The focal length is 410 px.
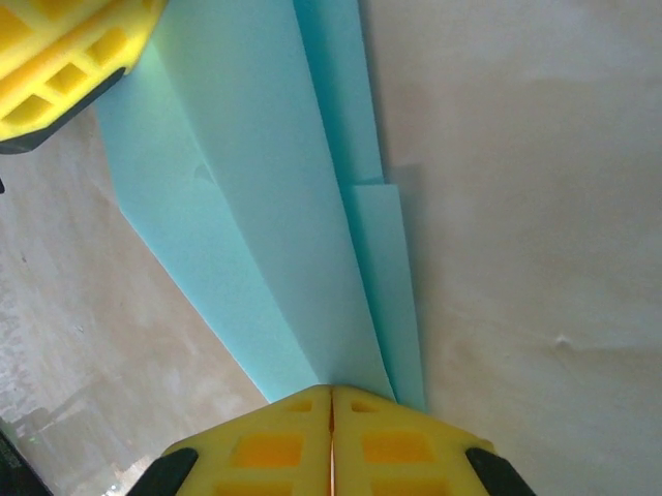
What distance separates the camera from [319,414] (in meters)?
0.075

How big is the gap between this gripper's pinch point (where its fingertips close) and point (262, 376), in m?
0.025

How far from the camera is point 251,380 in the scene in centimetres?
11.3

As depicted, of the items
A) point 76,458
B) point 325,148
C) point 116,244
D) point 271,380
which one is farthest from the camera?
point 76,458

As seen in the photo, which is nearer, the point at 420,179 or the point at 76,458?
the point at 420,179

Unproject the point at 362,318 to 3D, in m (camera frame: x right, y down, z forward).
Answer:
(0.006, 0.013, 0.083)

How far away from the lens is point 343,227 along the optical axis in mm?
80

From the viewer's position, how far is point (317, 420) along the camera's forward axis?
73 mm

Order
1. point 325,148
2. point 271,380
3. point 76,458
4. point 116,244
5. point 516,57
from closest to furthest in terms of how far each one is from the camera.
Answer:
point 516,57
point 325,148
point 271,380
point 116,244
point 76,458

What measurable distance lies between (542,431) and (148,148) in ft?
0.375

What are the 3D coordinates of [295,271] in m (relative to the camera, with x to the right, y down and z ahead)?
(-0.008, 0.004, 0.090)

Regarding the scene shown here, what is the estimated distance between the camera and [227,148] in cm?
9.3

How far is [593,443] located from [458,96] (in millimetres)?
59

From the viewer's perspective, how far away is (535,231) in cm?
6.1

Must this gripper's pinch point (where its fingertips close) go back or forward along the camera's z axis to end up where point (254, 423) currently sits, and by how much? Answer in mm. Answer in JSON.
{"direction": "back", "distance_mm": 21}

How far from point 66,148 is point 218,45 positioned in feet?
0.304

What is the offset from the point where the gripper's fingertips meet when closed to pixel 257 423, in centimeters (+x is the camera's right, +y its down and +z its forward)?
(-1.4, -0.5, -2.1)

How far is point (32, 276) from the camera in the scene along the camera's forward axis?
0.201 meters

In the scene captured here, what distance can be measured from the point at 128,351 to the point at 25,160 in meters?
0.094

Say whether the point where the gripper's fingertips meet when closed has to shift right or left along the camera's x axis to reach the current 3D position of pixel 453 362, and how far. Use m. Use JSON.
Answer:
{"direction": "right", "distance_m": 0.022}

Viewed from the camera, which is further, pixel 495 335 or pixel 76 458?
pixel 76 458

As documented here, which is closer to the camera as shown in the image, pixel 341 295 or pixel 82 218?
pixel 341 295

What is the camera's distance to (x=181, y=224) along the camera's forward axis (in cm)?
11.3

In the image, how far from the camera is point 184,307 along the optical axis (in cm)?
12.5

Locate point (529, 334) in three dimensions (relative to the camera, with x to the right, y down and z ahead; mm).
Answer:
(32, 13, 65)

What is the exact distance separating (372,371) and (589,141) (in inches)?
2.22

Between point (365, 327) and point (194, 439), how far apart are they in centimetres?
3.7
